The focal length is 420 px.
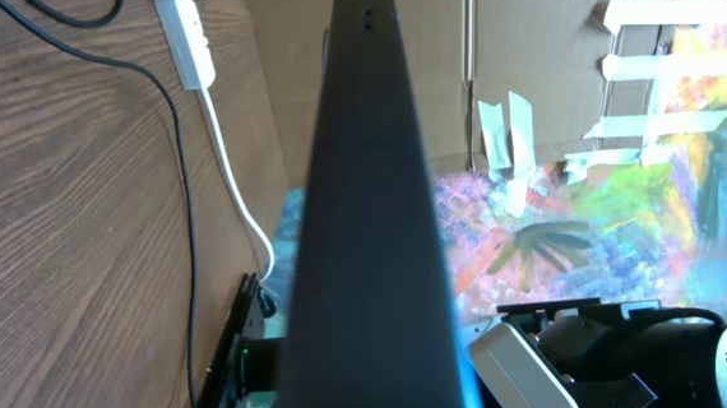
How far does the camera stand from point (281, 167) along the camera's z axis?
0.948 metres

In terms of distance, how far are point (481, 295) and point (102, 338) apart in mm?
1050

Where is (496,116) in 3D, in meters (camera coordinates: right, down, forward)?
(0.309, -0.203, 0.959)

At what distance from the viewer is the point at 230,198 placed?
608 mm

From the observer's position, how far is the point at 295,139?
97.1 centimetres

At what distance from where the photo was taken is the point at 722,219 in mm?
1111

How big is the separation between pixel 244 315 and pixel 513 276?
0.842 m

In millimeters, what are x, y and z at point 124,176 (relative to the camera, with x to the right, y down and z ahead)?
(-211, -24, 363)

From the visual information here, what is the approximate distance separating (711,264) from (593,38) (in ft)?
2.536

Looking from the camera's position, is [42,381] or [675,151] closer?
[42,381]

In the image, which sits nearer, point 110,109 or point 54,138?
point 54,138

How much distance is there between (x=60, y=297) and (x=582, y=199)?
111.0cm

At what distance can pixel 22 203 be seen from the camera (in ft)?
0.840

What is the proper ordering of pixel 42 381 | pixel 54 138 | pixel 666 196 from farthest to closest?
pixel 666 196
pixel 54 138
pixel 42 381

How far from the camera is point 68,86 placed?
30.5cm

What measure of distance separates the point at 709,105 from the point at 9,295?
129.2 cm

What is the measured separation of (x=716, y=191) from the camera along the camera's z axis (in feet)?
3.529

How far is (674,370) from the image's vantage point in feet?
0.627

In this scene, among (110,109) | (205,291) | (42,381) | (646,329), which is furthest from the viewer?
(205,291)

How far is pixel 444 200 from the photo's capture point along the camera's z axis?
3.470 ft

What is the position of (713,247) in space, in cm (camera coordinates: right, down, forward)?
(97.8, 12.3, 114.5)

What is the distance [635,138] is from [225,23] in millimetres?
958
